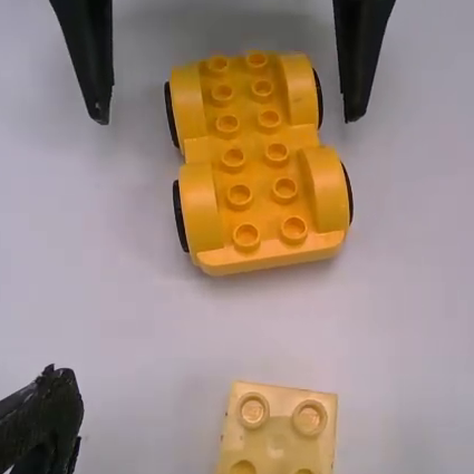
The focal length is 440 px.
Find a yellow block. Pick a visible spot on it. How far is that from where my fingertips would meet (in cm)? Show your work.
Where the fingertips would meet: pixel (290, 393), depth ≈ 9.5 cm
Yellow block: pixel (277, 451), depth ≈ 11.8 cm
Forward = object depth - fingertip depth = 11.8 - 9.5 = 2.3 cm
Right of the fingertips ≈ -0.4 cm
Down from the fingertips ≈ 2.4 cm
Straight-line distance = √(forward² + right² + down²) = √(2.3² + (-0.4)² + 2.4²) = 3.3 cm
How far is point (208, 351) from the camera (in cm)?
15.0
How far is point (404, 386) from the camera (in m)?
0.148
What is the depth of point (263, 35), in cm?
22.2
